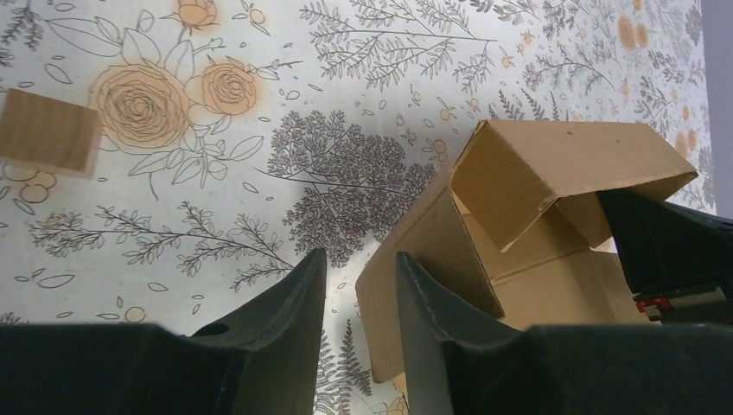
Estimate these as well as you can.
Q1. To slide the paper box near [502, 225] to the nearest side edge of the photo, which way should it move, left or right?
A1. right

Q2. If I slice the image with a vertical cut through the gripper, which piece, right or left, would contain the small brown block near [49, 127]?
A2. left

